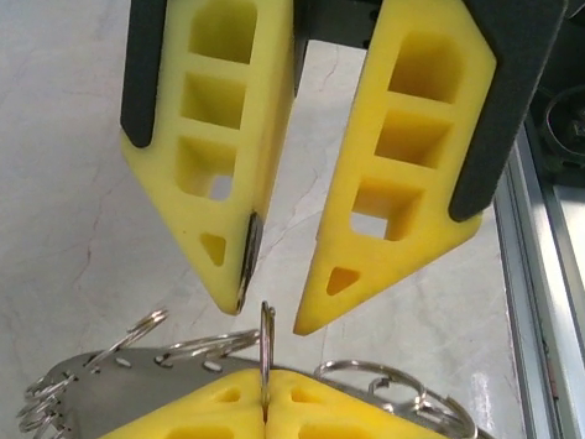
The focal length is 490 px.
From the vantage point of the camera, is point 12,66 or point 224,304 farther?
point 12,66

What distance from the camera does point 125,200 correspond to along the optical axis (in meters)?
0.307

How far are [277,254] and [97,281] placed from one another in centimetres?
10.3

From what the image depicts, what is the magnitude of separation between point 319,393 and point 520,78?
0.194 feet

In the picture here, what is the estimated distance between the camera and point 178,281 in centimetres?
26.8

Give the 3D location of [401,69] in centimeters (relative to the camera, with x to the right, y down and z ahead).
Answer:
(1.8, -2.5, 8.3)

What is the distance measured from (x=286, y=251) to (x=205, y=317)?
0.061m

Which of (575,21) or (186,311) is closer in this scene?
(186,311)

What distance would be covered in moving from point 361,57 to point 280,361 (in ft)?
0.936

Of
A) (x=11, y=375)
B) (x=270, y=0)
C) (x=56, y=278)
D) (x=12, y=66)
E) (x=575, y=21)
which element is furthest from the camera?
(x=12, y=66)

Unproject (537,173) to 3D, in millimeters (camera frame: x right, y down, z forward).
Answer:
(161, -30, 328)

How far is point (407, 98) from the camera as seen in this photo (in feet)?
0.252

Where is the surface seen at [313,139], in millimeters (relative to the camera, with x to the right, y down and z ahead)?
(15, -58, 350)

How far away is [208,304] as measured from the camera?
25.9 centimetres

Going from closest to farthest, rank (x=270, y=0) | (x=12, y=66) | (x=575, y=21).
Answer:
(x=270, y=0) < (x=575, y=21) < (x=12, y=66)

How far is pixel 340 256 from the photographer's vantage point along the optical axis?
0.085 m

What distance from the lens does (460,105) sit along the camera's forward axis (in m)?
0.077

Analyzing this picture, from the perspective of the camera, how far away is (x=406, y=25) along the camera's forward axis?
0.244 feet

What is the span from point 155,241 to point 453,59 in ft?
0.779

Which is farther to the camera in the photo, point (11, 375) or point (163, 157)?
point (11, 375)

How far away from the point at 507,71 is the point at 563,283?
235 mm

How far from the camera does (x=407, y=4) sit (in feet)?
0.242

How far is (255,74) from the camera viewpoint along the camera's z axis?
79mm
